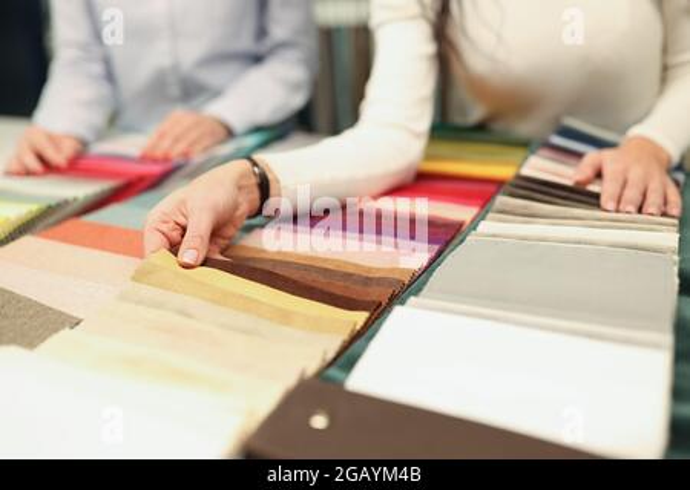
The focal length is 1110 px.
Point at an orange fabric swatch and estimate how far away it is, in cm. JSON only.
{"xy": [98, 238], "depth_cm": 104.1}
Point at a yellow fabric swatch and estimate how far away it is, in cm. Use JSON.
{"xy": [206, 343], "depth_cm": 81.9}
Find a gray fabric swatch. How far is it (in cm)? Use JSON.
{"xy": [563, 285], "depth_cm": 86.9}
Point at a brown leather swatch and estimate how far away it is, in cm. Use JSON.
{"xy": [381, 432], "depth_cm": 72.2}
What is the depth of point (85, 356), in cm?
80.6
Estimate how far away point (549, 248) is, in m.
0.938
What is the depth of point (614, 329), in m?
0.800
